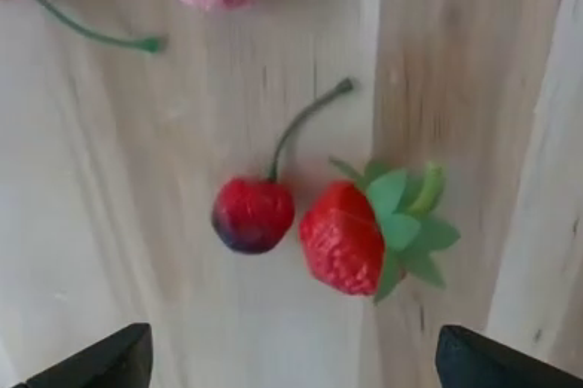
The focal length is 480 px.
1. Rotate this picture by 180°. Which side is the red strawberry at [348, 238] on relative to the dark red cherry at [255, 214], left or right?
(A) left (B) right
A
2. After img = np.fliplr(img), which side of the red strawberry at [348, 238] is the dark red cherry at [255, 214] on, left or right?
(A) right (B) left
A
